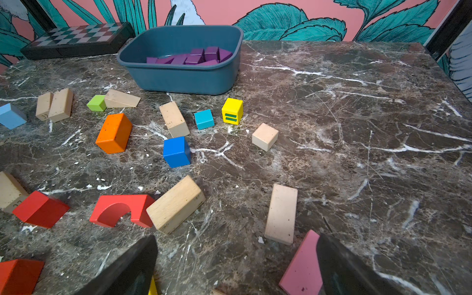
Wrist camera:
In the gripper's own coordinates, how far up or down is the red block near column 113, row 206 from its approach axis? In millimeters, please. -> Go 54 mm down.
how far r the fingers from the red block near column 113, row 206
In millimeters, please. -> About 177 mm from the red block near column 113, row 206.
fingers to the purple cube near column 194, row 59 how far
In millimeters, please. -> About 372 mm.
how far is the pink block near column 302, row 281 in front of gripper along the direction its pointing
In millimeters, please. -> That'd be 26 mm.
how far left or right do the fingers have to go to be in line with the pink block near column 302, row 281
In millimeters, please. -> 63 mm right or so.
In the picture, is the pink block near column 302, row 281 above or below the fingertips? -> In the picture, the pink block near column 302, row 281 is below the fingertips.
